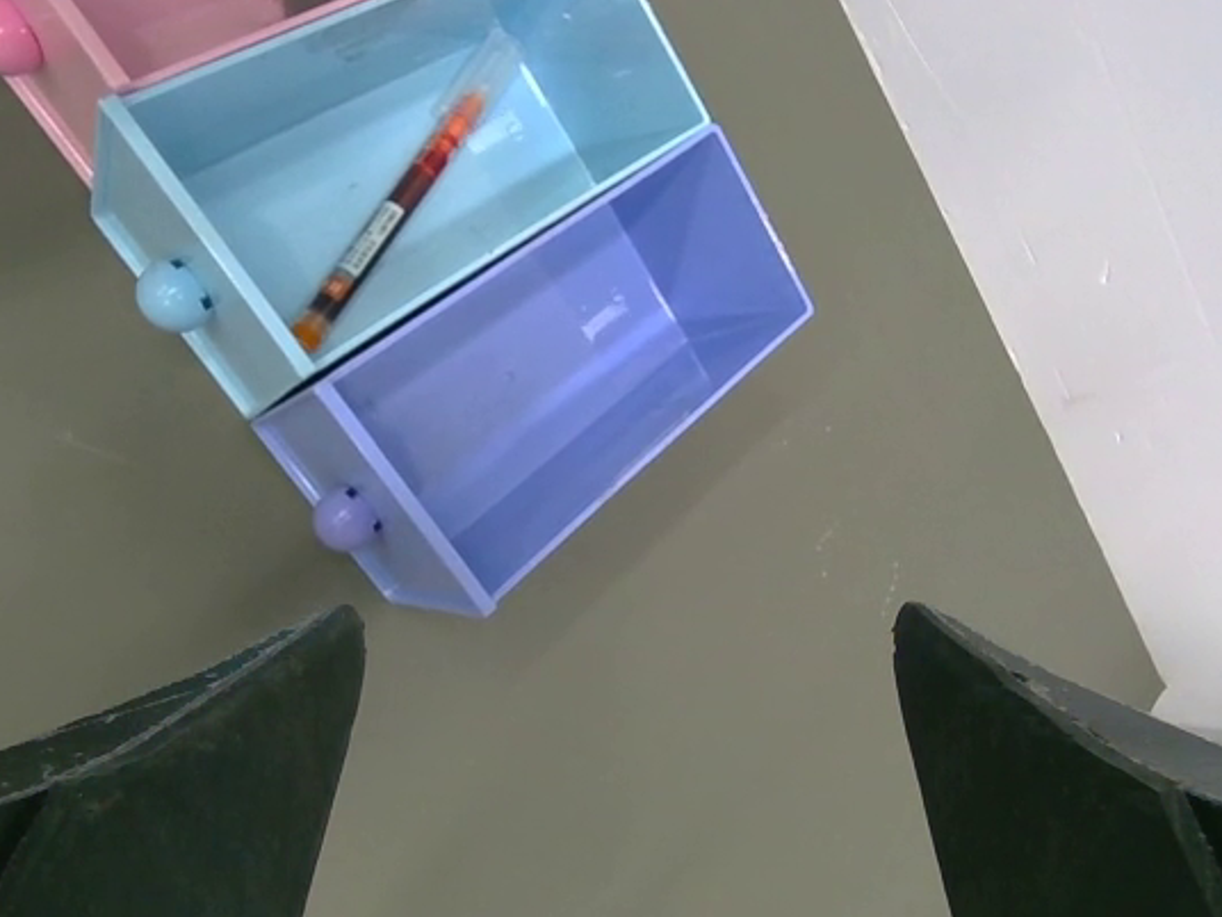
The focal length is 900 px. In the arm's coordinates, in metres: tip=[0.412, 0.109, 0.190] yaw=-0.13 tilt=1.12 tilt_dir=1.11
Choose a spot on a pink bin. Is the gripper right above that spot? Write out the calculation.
Pink bin: pixel (74, 26)
Where the gripper would land: (331, 632)
Gap right in the image ≈ -0.086 m
Gap up in the image ≈ 0.134 m
Image right, in the arm's axes = (cos(yaw), sin(yaw)) = (cos(-0.13), sin(-0.13)) = (0.992, -0.130)
Image up, in the arm's axes = (-sin(yaw), cos(yaw)) = (0.130, 0.992)
Move = gap right × image right + gap up × image up = -0.086 × (0.992, -0.130) + 0.134 × (0.130, 0.992) = (-0.068, 0.144) m
Goal = tip + move = (0.412, 0.109) + (-0.068, 0.144) = (0.344, 0.253) m
Length of the move = √((-0.068)² + 0.144²) = 0.159 m
Lined up (within 0.02 m)? 0.159 ≥ 0.02, so no
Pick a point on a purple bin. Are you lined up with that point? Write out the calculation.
Purple bin: pixel (454, 452)
Where the gripper would land: (331, 632)
Gap right in the image ≈ 0.037 m
Gap up in the image ≈ 0.062 m
Image right, in the arm's axes = (cos(yaw), sin(yaw)) = (cos(-0.13), sin(-0.13)) = (0.992, -0.130)
Image up, in the arm's axes = (-sin(yaw), cos(yaw)) = (0.130, 0.992)
Move = gap right × image right + gap up × image up = 0.037 × (0.992, -0.130) + 0.062 × (0.130, 0.992) = (0.045, 0.057) m
Goal = tip + move = (0.412, 0.109) + (0.045, 0.057) = (0.457, 0.166) m
Length of the move = √(0.045² + 0.057²) = 0.073 m
Lined up (within 0.02 m)? 0.073 ≥ 0.02, so no
